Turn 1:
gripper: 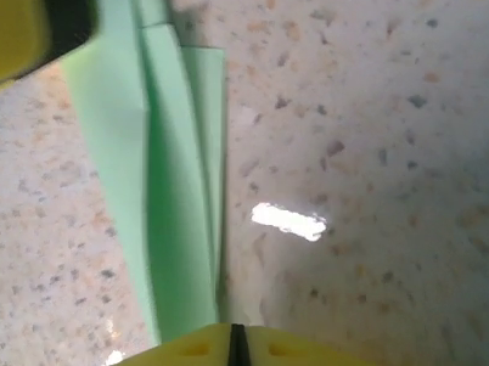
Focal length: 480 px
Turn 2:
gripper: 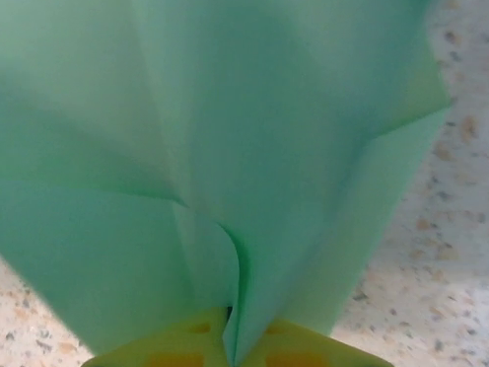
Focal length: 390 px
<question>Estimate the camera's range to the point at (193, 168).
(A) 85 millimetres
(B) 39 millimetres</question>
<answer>(A)</answer>
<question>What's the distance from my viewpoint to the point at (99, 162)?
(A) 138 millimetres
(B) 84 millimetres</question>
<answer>(B)</answer>
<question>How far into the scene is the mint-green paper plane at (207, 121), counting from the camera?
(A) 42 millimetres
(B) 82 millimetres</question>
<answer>(B)</answer>
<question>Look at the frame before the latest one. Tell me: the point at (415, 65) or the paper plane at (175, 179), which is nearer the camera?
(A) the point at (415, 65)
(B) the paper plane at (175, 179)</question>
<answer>(A)</answer>
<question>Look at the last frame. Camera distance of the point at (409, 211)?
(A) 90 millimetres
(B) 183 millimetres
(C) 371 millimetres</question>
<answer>(A)</answer>
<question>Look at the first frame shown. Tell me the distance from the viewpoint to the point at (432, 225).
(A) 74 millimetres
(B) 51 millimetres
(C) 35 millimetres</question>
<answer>(A)</answer>
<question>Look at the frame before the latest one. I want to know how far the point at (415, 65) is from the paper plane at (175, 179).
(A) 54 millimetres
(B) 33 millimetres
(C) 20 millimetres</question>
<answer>(A)</answer>
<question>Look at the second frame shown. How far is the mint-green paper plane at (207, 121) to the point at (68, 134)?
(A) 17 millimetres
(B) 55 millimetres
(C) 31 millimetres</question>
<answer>(C)</answer>
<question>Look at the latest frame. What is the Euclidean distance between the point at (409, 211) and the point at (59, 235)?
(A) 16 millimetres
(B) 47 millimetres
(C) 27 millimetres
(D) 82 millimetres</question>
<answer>(D)</answer>
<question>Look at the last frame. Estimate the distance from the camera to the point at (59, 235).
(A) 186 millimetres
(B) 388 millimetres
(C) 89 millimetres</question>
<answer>(C)</answer>
